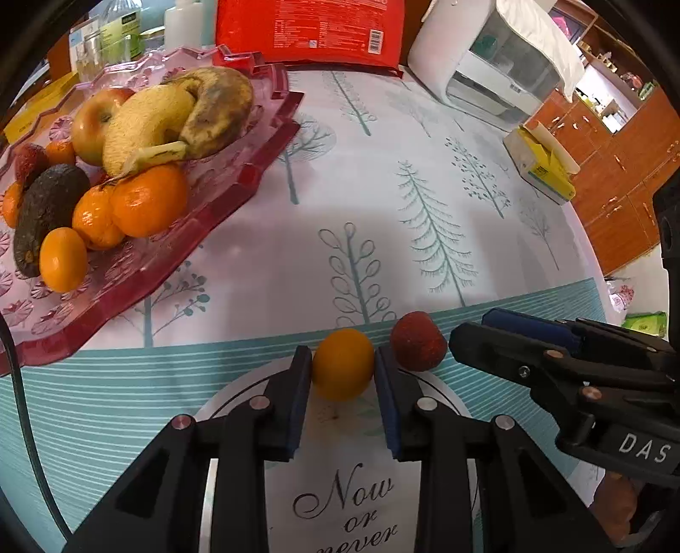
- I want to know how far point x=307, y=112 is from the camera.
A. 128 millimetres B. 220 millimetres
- B
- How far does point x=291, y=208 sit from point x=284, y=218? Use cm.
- 1.0 centimetres
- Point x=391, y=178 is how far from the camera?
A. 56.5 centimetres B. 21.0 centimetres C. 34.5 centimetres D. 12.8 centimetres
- B
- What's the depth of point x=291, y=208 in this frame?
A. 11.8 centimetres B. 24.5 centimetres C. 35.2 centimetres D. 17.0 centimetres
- D
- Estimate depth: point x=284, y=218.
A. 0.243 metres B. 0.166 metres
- B
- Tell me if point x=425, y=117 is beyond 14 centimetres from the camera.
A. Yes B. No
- A
